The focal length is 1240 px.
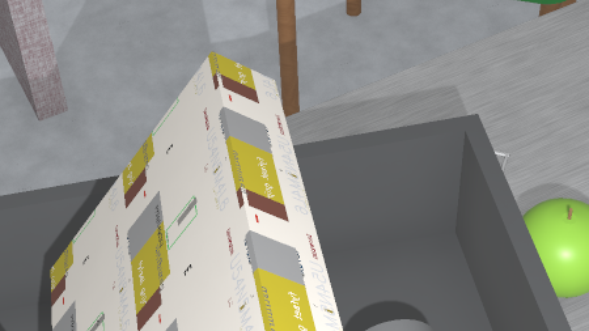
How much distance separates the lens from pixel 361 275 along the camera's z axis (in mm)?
969

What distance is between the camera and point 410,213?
0.967 meters

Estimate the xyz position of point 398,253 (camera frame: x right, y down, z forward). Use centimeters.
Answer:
(8.1, 6.8, 98.3)

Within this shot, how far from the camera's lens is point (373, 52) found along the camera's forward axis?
7.468ft

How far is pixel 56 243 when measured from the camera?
91.0 cm

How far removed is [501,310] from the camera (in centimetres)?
89.6

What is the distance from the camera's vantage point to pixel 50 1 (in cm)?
240.7

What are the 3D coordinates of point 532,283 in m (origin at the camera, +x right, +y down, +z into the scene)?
(0.152, 0.075, 0.816)

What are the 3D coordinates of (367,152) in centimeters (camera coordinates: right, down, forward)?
(5.2, -1.0, 90.4)

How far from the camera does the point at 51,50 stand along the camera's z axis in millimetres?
2088

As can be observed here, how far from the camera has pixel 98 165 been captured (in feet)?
6.938

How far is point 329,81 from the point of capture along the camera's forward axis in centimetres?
223.1
